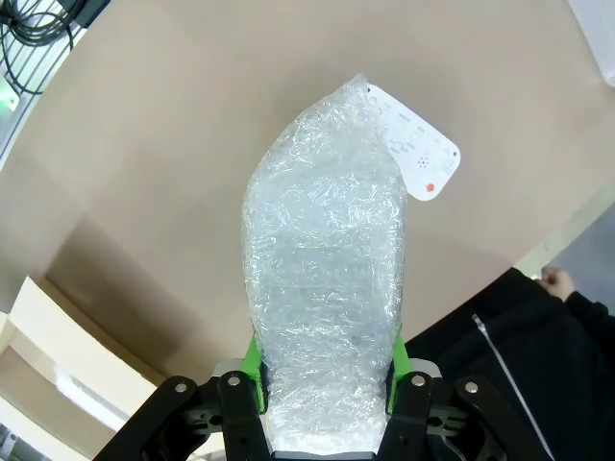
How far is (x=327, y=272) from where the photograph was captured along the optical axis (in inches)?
4.61

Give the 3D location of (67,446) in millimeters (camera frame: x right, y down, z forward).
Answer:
(-451, 387, 454)

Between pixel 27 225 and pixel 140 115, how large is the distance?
0.25 m

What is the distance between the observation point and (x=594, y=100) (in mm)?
342

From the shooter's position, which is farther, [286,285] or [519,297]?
[519,297]

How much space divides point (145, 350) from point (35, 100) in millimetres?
462

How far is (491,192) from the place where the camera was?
15.69 inches

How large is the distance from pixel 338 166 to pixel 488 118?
34.1 centimetres

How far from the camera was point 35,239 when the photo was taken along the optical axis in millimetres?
388

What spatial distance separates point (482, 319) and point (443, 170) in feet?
1.05

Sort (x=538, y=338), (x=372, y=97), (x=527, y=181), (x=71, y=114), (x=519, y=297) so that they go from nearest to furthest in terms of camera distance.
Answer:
1. (x=372, y=97)
2. (x=71, y=114)
3. (x=527, y=181)
4. (x=538, y=338)
5. (x=519, y=297)

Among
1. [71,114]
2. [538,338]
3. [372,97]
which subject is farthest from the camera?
[538,338]

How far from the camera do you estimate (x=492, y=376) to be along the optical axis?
44.5cm

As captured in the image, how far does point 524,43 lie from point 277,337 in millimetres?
430

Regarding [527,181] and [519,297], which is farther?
[519,297]

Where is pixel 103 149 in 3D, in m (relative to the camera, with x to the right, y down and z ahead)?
(-0.238, -0.105, 0.347)

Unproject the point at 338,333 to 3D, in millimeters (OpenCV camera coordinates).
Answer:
(11, 35, 126)

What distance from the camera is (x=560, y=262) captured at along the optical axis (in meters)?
1.51

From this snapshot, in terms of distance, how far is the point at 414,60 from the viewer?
327 millimetres

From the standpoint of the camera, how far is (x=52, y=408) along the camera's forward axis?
479 millimetres

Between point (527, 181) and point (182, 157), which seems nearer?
point (182, 157)

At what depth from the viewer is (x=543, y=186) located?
15.64 inches

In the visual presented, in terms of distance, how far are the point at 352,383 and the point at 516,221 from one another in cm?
40.1
